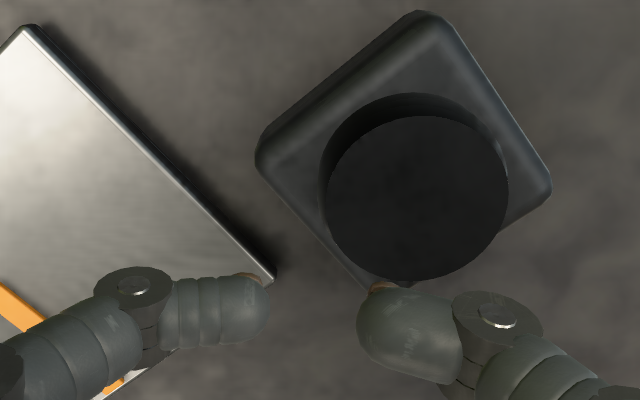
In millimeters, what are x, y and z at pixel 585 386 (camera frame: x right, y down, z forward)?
(48, 34, 90)

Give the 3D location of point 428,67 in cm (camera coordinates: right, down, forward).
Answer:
(3.7, -4.5, 17.1)

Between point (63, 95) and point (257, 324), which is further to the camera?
point (63, 95)

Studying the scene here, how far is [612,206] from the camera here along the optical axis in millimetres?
233

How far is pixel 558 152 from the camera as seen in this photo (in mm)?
222

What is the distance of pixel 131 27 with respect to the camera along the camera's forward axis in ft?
0.661

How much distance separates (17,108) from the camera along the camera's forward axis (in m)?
0.203

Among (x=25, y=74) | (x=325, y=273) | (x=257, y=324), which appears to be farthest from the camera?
(x=325, y=273)

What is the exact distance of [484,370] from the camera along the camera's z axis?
0.330ft

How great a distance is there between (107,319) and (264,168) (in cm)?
10.0

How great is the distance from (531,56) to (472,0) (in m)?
0.034

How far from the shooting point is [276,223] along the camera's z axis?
0.780ft

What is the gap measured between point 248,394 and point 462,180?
0.187 meters

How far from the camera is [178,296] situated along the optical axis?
10.7 centimetres

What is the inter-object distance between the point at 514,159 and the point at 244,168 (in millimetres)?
114

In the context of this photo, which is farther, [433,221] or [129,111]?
[129,111]

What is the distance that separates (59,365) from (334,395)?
0.219 meters

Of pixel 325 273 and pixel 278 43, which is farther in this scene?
pixel 325 273

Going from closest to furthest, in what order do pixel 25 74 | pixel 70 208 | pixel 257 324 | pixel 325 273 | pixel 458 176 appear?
1. pixel 257 324
2. pixel 458 176
3. pixel 25 74
4. pixel 70 208
5. pixel 325 273

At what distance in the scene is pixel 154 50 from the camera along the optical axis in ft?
0.673

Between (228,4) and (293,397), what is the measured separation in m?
0.209

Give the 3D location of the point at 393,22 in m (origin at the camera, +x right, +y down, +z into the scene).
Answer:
(0.029, -0.071, 0.200)

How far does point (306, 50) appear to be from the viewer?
205 millimetres
